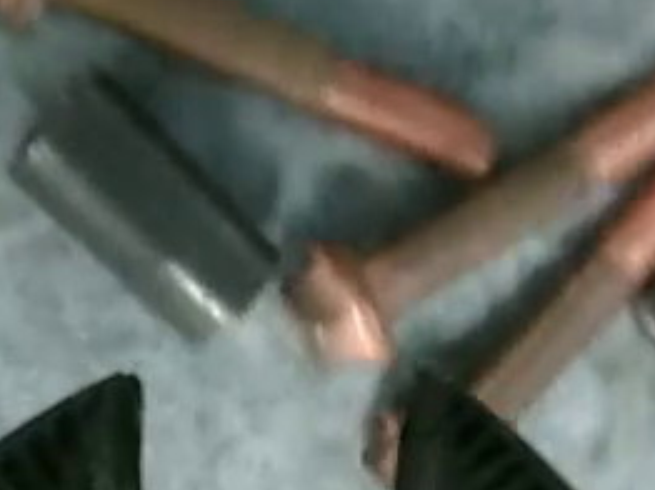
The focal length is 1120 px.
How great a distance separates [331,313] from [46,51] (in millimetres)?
52

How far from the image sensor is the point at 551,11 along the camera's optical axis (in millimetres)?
167

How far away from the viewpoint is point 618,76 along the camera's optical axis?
0.566 feet

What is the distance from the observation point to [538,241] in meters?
0.173

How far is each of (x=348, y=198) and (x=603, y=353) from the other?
4.9 cm

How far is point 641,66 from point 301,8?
54 mm

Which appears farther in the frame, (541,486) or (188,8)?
(188,8)

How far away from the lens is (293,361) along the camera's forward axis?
6.54 inches

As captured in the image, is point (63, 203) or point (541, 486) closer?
point (541, 486)

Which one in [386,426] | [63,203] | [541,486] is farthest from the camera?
[386,426]

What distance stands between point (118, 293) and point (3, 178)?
0.074 ft

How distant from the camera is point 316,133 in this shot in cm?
16.1

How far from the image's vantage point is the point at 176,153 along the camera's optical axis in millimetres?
148

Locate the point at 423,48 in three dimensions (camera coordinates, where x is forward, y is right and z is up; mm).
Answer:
(163, 14, 28)

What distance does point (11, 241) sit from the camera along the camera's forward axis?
0.495 feet

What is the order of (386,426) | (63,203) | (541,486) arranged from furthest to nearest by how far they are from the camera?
(386,426)
(63,203)
(541,486)

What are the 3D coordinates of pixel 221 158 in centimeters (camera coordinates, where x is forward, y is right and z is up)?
(15.7, -1.5, 1.2)

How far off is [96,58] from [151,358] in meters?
0.043

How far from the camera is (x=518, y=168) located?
166 millimetres

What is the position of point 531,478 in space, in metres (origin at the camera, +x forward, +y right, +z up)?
(0.112, 0.020, -0.023)

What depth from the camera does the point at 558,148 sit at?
0.167m
